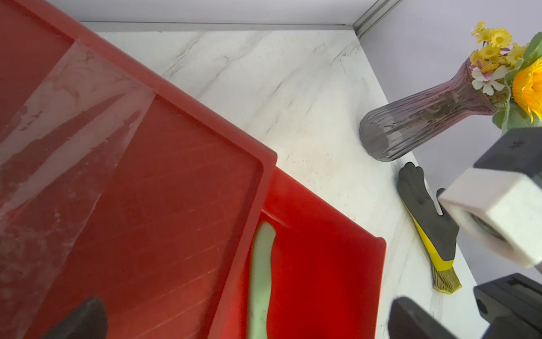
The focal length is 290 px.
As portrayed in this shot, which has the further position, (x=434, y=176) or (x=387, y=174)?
(x=434, y=176)

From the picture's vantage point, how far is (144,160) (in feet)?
0.455

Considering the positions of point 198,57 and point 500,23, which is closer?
point 198,57

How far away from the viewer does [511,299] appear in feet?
0.558

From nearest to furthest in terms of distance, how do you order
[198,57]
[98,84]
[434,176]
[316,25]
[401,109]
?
1. [98,84]
2. [198,57]
3. [401,109]
4. [316,25]
5. [434,176]

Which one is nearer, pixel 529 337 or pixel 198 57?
pixel 529 337

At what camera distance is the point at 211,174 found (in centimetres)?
15.7

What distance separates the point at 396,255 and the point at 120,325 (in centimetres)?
52.4

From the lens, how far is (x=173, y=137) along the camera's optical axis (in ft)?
0.491

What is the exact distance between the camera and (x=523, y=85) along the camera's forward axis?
1.192ft

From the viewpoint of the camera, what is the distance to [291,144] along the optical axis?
0.493 meters

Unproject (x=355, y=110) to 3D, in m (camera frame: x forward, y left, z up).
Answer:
(0.613, -0.175, 0.118)

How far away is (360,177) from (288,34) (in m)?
0.302

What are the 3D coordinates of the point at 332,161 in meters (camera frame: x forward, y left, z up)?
(0.534, -0.110, 0.016)

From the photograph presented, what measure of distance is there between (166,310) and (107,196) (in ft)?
0.178

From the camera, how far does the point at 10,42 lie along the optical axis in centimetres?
12.0

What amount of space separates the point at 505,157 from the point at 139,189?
0.536 ft

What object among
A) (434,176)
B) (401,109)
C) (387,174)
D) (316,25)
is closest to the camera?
(401,109)

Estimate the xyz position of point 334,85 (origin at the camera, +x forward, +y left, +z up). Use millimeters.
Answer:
(601, -129, 165)

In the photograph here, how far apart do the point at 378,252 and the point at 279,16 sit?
49.1 centimetres

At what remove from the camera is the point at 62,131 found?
122 mm

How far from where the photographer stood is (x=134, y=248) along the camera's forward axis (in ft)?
0.416

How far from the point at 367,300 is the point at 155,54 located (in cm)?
38.8
